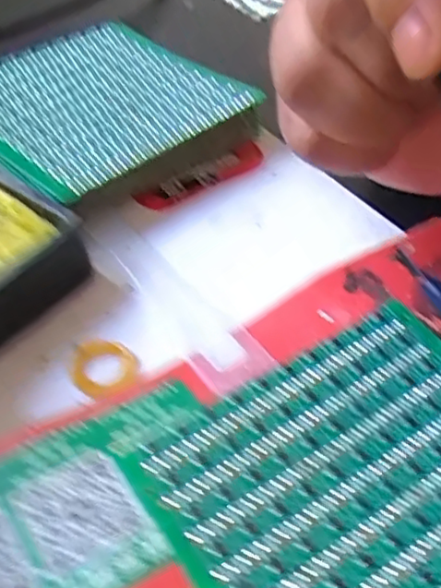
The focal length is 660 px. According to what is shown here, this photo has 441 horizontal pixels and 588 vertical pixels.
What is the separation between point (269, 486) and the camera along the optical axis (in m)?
0.16

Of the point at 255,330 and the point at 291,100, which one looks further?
the point at 255,330

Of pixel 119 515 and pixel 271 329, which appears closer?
pixel 119 515

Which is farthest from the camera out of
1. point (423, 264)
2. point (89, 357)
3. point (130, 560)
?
point (423, 264)

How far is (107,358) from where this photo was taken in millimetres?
192

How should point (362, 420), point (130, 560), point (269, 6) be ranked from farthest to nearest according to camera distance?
point (269, 6)
point (362, 420)
point (130, 560)

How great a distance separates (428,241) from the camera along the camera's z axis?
221 mm

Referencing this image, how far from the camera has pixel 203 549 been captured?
0.476 ft

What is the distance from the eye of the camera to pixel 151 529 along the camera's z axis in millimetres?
152

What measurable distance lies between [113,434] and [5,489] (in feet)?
0.10

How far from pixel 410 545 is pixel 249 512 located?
37 millimetres

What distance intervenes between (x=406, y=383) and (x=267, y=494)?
0.05 m

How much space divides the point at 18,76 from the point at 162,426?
178mm

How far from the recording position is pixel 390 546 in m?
0.15

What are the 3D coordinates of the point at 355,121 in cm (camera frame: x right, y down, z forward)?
(3.3, -4.2, 15.9)

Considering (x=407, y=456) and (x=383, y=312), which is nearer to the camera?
(x=407, y=456)

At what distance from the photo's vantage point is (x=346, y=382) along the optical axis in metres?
0.18

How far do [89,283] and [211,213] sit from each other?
0.05 metres

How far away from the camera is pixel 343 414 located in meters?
0.17

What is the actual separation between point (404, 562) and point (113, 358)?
96 mm

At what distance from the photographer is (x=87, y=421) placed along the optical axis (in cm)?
17.3

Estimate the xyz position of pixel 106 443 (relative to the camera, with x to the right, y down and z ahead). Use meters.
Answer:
(-0.029, 0.038, 0.167)

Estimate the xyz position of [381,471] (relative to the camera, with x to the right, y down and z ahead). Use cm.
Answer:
(4.0, 4.4, 16.0)
